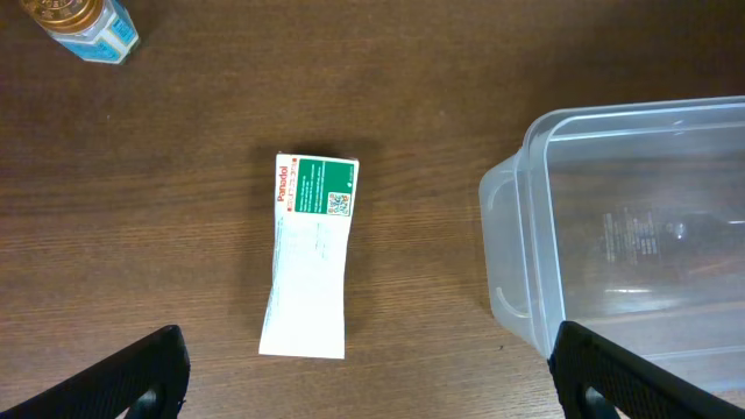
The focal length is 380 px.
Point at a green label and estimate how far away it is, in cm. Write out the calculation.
Location: (324, 176)
Opposite edges: (322, 213), (327, 160)
Span in pixels = √((327 - 322)² + (213 - 160)²) = 53 px
True span ≈ 3.3 cm
Depth = focal length × true span / span in pixels = 380 × 3.3 / 53 = 23.7 cm
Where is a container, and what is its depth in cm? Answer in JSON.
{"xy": [614, 198], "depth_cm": 27.5}
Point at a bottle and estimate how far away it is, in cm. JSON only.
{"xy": [89, 25], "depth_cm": 21.6}
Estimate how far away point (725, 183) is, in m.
0.283
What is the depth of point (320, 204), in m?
0.229
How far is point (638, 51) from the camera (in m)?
0.289
